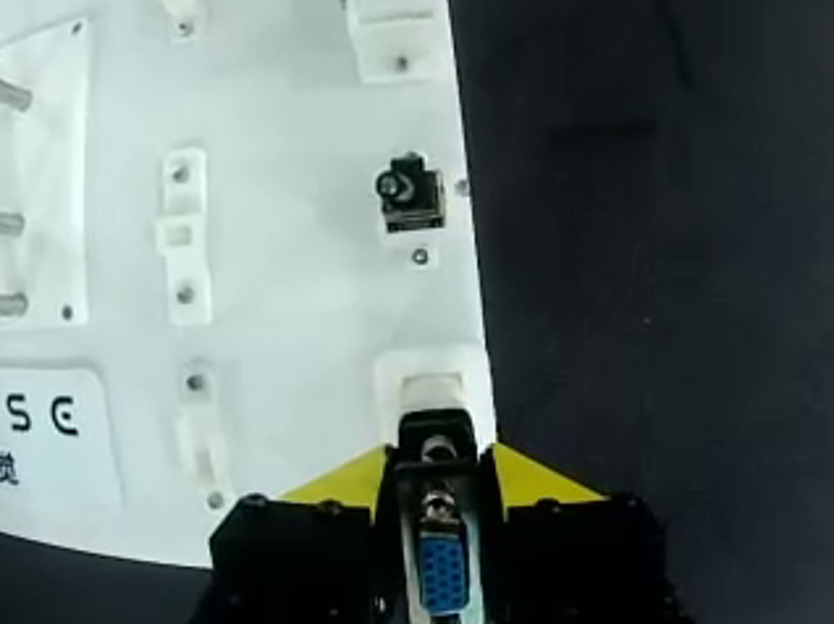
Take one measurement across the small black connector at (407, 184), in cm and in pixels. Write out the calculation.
Actual span ≈ 2.1 cm
Endpoints: (400, 155), (419, 228)
Span in the image = √((419 − 400)² + (228 − 155)²) = 75 px
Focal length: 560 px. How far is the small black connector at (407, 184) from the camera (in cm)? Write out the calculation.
Depth = focal length × actual span / span in the image = 560 × 2.1 / 75 = 15.7 cm
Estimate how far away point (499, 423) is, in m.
0.176
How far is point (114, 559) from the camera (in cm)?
16.3
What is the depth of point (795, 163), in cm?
18.5
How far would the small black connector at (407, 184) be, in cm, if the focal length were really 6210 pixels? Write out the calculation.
Depth = focal length × actual span / span in the image = 6210 × 2.1 / 75 = 173.9 cm
